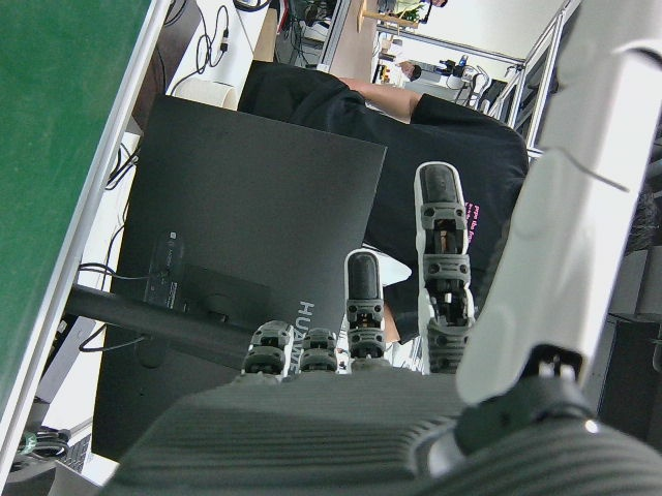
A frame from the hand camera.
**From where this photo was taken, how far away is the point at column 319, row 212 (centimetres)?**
60.8 cm

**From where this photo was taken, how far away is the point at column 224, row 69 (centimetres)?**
108.0 cm

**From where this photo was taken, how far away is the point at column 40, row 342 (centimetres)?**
24.3 cm

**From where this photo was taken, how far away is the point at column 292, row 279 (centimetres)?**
61.9 cm

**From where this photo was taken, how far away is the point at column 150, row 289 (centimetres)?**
64.9 cm

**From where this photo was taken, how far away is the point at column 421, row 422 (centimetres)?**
7.7 cm

